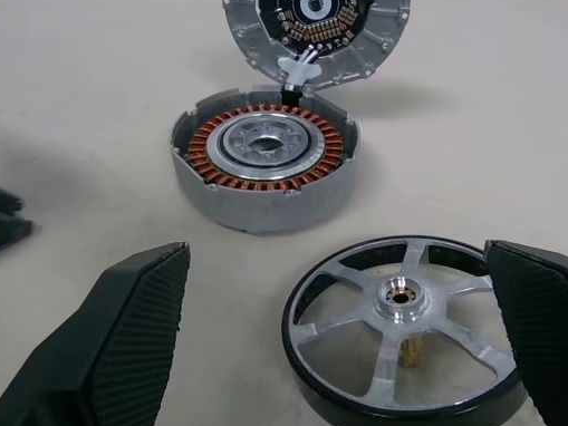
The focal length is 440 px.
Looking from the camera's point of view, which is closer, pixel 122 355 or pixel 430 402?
pixel 122 355

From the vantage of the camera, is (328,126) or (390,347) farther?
(328,126)

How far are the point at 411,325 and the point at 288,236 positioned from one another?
0.080 metres

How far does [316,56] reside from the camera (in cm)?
23.5

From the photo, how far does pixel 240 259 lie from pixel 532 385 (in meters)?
0.131

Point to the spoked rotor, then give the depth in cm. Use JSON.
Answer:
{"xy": [403, 337], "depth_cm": 13.1}

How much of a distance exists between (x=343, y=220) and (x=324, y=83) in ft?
0.275

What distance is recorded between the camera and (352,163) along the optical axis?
20.3 centimetres

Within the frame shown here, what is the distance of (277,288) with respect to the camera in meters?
0.181

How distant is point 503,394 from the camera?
11.0 centimetres

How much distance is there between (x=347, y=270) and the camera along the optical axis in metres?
0.160

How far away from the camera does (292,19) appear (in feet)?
0.747

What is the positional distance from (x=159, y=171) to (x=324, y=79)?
103mm

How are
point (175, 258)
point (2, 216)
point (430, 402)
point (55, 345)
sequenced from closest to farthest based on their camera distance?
point (55, 345) < point (175, 258) < point (430, 402) < point (2, 216)

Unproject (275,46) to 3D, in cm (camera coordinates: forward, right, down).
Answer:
(23.4, -0.4, -8.9)

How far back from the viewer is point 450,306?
162mm

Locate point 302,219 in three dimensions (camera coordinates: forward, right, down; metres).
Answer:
(0.198, 0.009, 0.003)

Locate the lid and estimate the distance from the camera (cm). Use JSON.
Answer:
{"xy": [314, 9], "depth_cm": 22.5}

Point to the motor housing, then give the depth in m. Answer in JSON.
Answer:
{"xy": [267, 163], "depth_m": 0.202}

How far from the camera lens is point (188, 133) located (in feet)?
0.746
